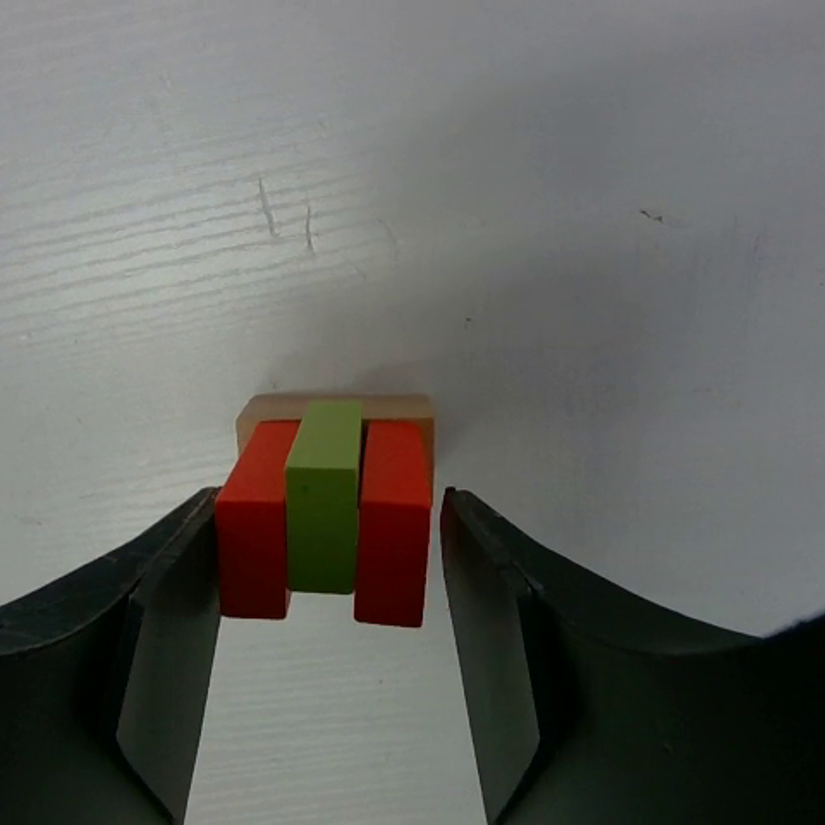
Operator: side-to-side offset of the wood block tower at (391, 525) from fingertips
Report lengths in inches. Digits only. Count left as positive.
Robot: -0.4
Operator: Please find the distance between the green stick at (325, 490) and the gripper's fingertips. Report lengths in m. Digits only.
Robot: 0.028
